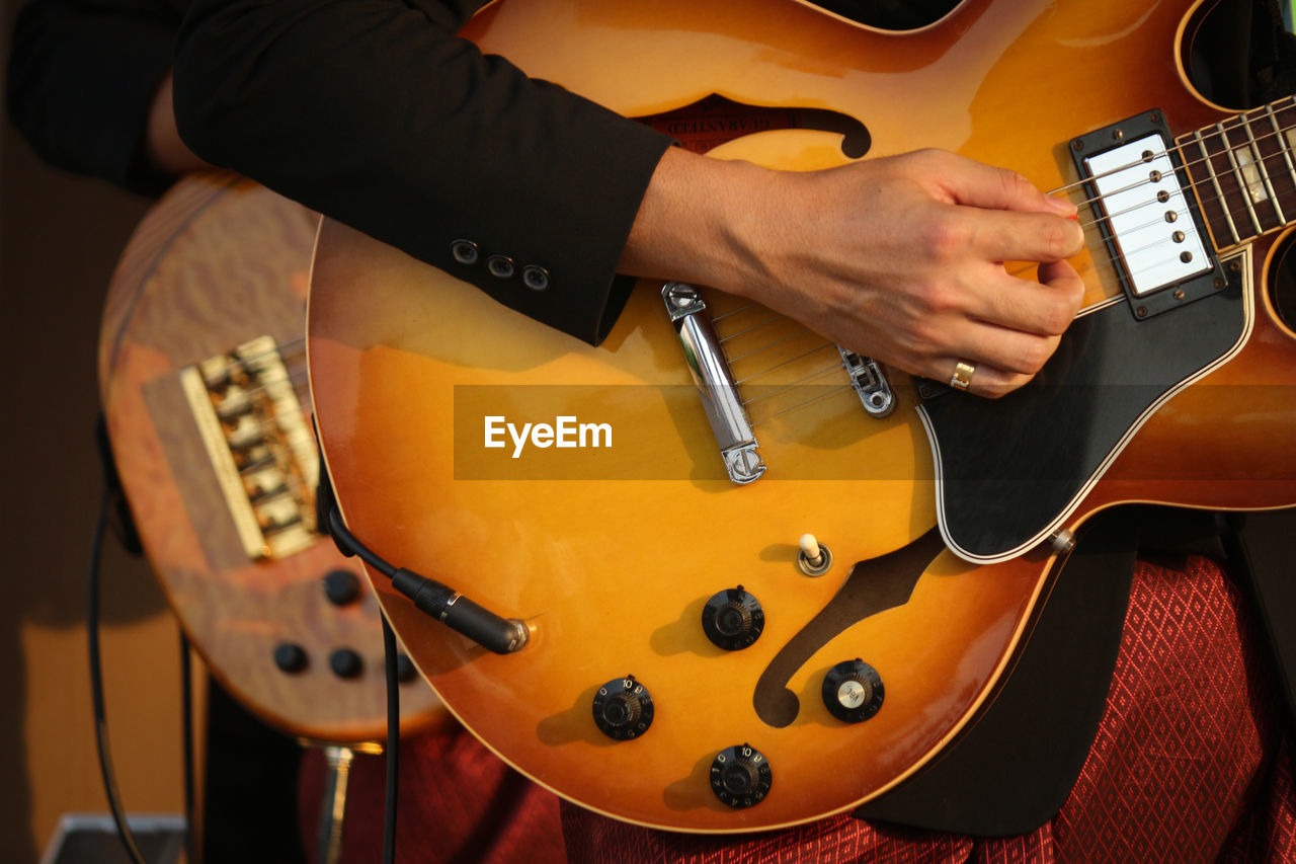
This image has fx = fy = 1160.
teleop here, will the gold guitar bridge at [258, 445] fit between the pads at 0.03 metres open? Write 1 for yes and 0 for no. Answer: 0
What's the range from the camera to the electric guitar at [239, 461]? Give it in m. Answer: 0.640 metres
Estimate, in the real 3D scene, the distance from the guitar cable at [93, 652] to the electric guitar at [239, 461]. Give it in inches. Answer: 7.8 inches
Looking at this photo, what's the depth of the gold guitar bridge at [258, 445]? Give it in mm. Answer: 638 millimetres
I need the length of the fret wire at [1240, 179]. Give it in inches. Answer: 1.8 inches
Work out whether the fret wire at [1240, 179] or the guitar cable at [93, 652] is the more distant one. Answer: The guitar cable
